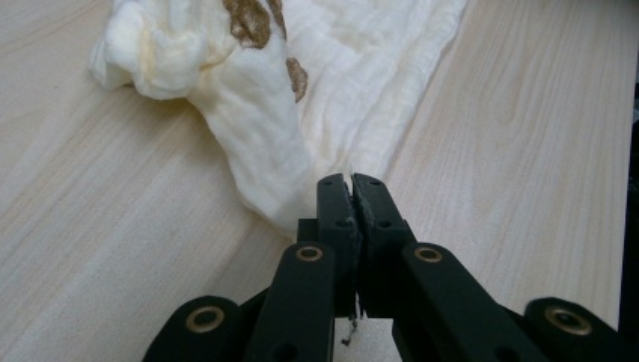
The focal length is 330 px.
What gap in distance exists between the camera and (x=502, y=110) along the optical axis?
0.16m

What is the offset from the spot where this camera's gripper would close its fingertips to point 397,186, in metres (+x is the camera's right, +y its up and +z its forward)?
(0.023, 0.005, 0.024)

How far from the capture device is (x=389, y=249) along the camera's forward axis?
76 mm

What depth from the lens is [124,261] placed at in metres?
0.11

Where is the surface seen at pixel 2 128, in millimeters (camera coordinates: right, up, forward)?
(-112, 18, 115)

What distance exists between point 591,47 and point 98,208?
0.27 metres

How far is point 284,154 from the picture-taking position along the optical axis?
0.329ft

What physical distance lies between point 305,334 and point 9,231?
11.1cm

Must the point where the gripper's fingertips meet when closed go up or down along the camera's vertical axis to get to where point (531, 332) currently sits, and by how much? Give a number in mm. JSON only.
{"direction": "down", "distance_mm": 18}

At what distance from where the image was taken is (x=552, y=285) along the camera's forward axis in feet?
0.44

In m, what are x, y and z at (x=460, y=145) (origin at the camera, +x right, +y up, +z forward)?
(0.065, 0.017, 0.151)

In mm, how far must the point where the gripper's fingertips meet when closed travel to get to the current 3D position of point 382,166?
33

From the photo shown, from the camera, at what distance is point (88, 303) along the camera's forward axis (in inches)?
3.98

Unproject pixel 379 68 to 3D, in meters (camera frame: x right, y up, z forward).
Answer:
(0.029, 0.055, 0.159)

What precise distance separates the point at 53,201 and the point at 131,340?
0.05 metres

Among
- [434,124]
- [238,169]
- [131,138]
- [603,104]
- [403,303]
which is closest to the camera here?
[403,303]

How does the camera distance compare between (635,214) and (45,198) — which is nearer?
(45,198)

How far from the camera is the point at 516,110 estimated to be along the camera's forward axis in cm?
16.6

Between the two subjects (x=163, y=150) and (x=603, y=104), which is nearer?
(x=163, y=150)

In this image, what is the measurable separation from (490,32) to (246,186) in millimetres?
170

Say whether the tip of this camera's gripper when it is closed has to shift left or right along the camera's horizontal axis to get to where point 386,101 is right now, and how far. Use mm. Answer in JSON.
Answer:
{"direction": "right", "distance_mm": 21}

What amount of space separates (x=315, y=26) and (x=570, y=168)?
144mm

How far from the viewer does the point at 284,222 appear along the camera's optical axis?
0.328 ft

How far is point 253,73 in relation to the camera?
94 mm

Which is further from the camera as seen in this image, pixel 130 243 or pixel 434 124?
pixel 434 124

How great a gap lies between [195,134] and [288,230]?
0.06 meters

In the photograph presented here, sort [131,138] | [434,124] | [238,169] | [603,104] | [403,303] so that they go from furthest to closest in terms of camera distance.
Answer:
[603,104] → [434,124] → [131,138] → [238,169] → [403,303]
